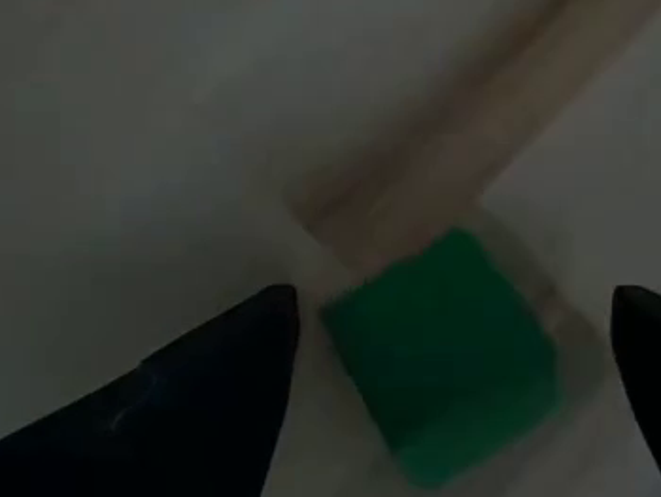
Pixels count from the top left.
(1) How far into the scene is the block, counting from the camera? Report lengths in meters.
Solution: 0.105 m
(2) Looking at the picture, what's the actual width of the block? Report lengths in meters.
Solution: 0.033 m
